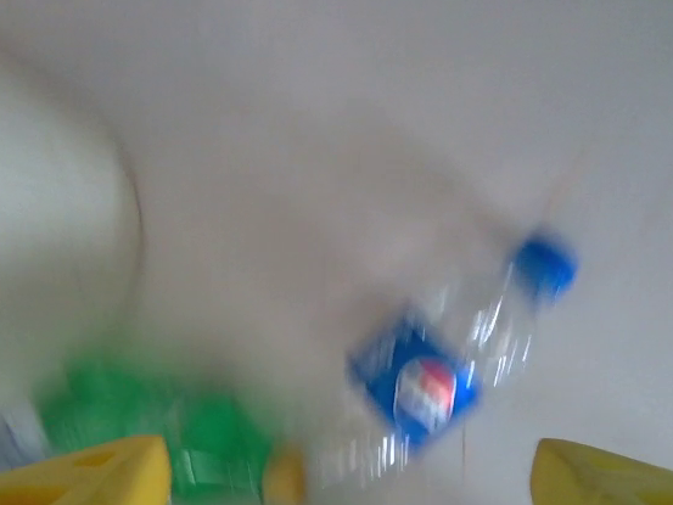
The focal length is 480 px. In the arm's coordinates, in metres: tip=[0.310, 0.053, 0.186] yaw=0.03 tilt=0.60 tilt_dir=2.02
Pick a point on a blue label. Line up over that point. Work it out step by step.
Blue label: at (418, 385)
Going straight down, the gripper lands at: (421, 389)
Offset right in the image ≈ -0.001 m
Offset up in the image ≈ 0.001 m
Image right, in the arm's axes = (cos(yaw), sin(yaw)) = (cos(0.03), sin(0.03)) = (1.000, 0.030)
Image up, in the arm's axes = (-sin(yaw), cos(yaw)) = (-0.030, 1.000)
Move = offset right × image right + offset up × image up = -0.001 × (1.000, 0.030) + 0.001 × (-0.030, 1.000) = (-0.001, 0.001) m
Target = tip + move = (0.310, 0.053) + (-0.001, 0.001) = (0.309, 0.054) m
Distance to move = √((-0.001)² + 0.001²) = 0.001 m
Lined up before the move (within 0.02 m)? 0.001 < 0.02, so yes
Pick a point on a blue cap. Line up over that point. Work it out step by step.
Blue cap: at (545, 265)
Going straight down, the gripper lands at: (421, 389)
Offset right in the image ≈ 0.057 m
Offset up in the image ≈ 0.057 m
Image right, in the arm's axes = (cos(yaw), sin(yaw)) = (cos(0.03), sin(0.03)) = (1.000, 0.030)
Image up, in the arm's axes = (-sin(yaw), cos(yaw)) = (-0.030, 1.000)
Move = offset right × image right + offset up × image up = 0.057 × (1.000, 0.030) + 0.057 × (-0.030, 1.000) = (0.055, 0.059) m
Target = tip + move = (0.310, 0.053) + (0.055, 0.059) = (0.365, 0.112) m
Distance to move = √(0.055² + 0.059²) = 0.081 m
Lined up before the move (within 0.02 m)? 0.081 ≥ 0.02, so no
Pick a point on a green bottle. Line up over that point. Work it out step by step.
Green bottle: at (223, 458)
Going straight down, the gripper lands at: (421, 389)
Offset right in the image ≈ -0.102 m
Offset up in the image ≈ -0.042 m
Image right, in the arm's axes = (cos(yaw), sin(yaw)) = (cos(0.03), sin(0.03)) = (1.000, 0.030)
Image up, in the arm's axes = (-sin(yaw), cos(yaw)) = (-0.030, 1.000)
Move = offset right × image right + offset up × image up = -0.102 × (1.000, 0.030) + (-0.042) × (-0.030, 1.000) = (-0.101, -0.045) m
Target = tip + move = (0.310, 0.053) + (-0.101, -0.045) = (0.209, 0.008) m
Distance to move = √((-0.101)² + (-0.045)²) = 0.111 m
Lined up before the move (within 0.02 m)? 0.111 ≥ 0.02, so no
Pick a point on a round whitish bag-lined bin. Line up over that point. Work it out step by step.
Round whitish bag-lined bin: at (48, 211)
Going straight down, the gripper lands at: (421, 389)
Offset right in the image ≈ -0.190 m
Offset up in the image ≈ 0.085 m
Image right, in the arm's axes = (cos(yaw), sin(yaw)) = (cos(0.03), sin(0.03)) = (1.000, 0.030)
Image up, in the arm's axes = (-sin(yaw), cos(yaw)) = (-0.030, 1.000)
Move = offset right × image right + offset up × image up = -0.190 × (1.000, 0.030) + 0.085 × (-0.030, 1.000) = (-0.193, 0.079) m
Target = tip + move = (0.310, 0.053) + (-0.193, 0.079) = (0.117, 0.132) m
Distance to move = √((-0.193)² + 0.079²) = 0.209 m
Lined up before the move (within 0.02 m)? 0.209 ≥ 0.02, so no
